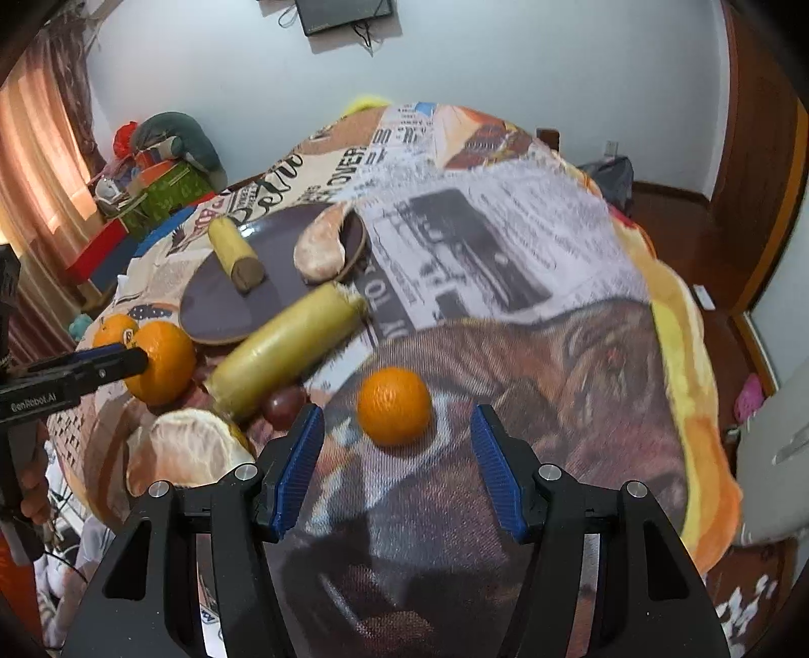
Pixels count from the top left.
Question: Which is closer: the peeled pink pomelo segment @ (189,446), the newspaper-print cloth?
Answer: peeled pink pomelo segment

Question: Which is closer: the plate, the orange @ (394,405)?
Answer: orange

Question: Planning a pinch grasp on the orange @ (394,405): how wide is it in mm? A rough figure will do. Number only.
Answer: 33

